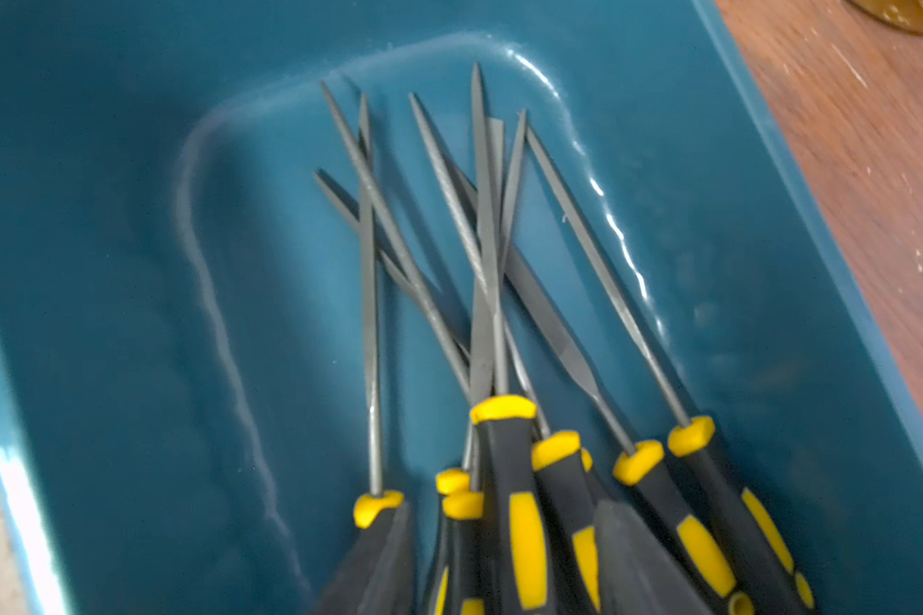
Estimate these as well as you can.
Vertical fingertip aim correction toward the storage box at pixel column 47, row 172 (wrist cam): up
left or right from the gripper to the storage box at pixel column 47, row 172: left
